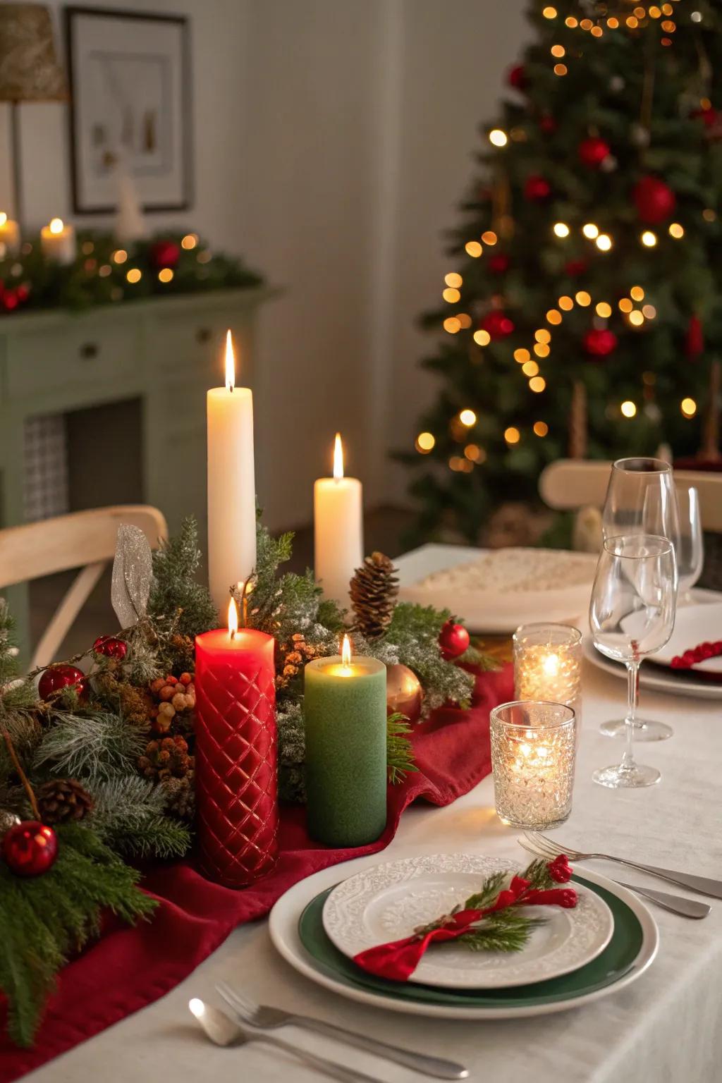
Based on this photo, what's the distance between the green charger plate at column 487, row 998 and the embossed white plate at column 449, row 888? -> About 0.15 m.
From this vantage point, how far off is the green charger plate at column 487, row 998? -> About 1.30 m.
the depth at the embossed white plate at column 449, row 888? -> About 1.43 m.
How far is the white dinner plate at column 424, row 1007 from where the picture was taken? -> About 1.28 m.
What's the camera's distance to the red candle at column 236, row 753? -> About 1.43 m.
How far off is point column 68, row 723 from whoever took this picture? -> About 1.48 m.
